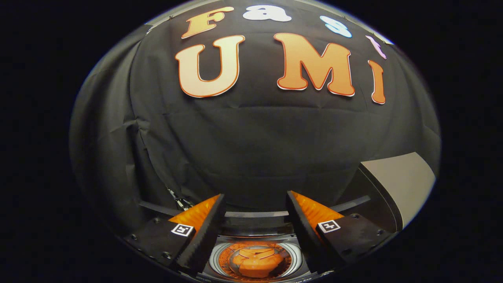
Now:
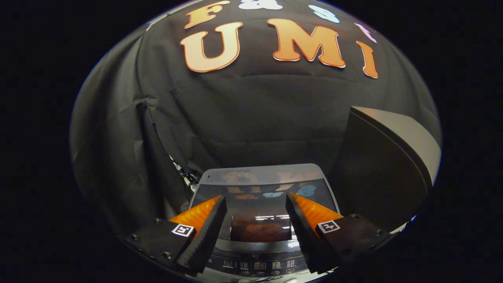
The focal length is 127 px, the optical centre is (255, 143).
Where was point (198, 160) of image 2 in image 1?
[192, 186]
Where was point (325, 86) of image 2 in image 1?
[331, 119]
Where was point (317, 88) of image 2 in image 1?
[322, 121]
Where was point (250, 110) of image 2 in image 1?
[247, 144]
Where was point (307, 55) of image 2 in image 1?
[315, 83]
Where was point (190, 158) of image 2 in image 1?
[184, 183]
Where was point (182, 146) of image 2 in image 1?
[176, 172]
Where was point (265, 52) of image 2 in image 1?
[268, 77]
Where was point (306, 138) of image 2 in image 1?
[304, 173]
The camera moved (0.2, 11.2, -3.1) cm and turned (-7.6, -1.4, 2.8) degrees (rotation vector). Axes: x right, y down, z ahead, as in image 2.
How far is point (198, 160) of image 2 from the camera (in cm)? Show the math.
Match in image 1: (192, 186)
Lens distortion: too large to triangulate
Depth by eye ≈ 76.7 cm
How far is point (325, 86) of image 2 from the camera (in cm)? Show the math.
Match in image 1: (331, 119)
Lens distortion: too large to triangulate
Depth by eye ≈ 47.2 cm
